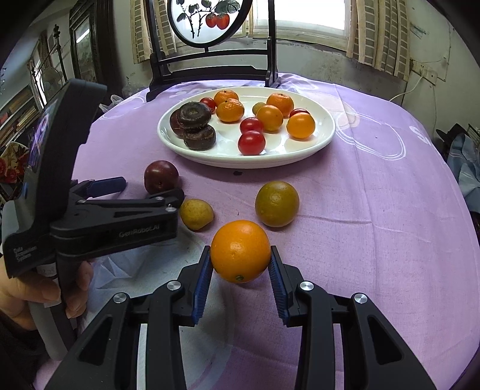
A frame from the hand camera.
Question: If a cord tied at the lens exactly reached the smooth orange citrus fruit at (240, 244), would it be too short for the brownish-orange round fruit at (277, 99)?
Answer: yes

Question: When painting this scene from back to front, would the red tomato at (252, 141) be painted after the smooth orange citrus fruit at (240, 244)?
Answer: no

